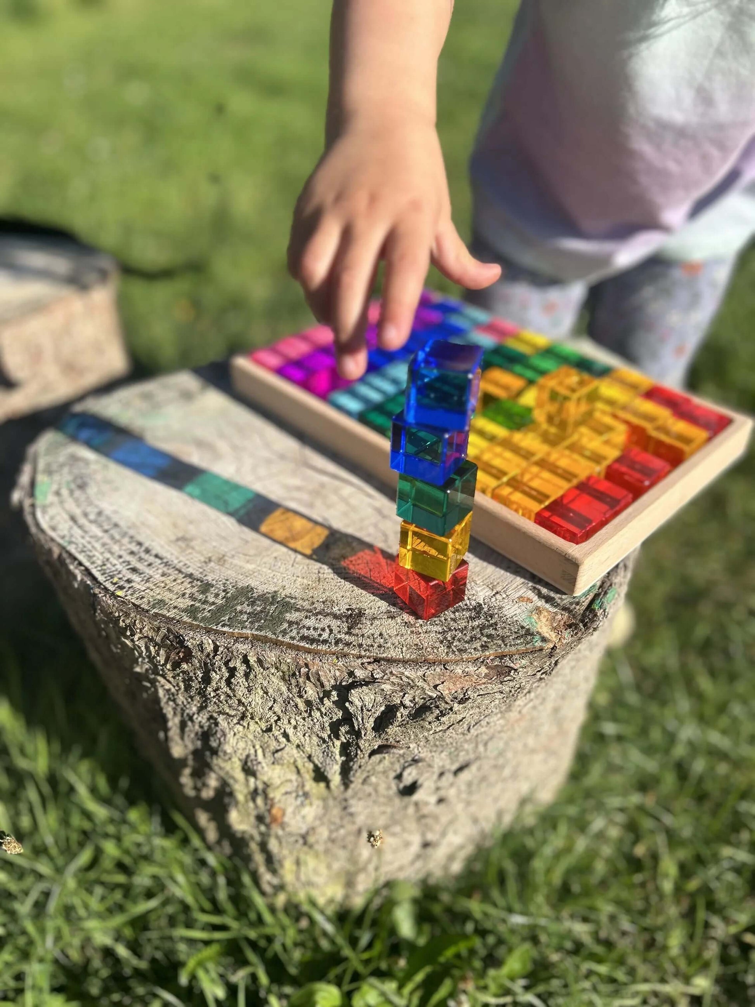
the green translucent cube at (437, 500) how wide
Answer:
17 millimetres.
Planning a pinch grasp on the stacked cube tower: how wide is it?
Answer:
28 millimetres.
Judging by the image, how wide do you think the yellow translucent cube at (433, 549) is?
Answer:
16 millimetres.
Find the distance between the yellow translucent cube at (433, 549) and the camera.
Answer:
376 millimetres.
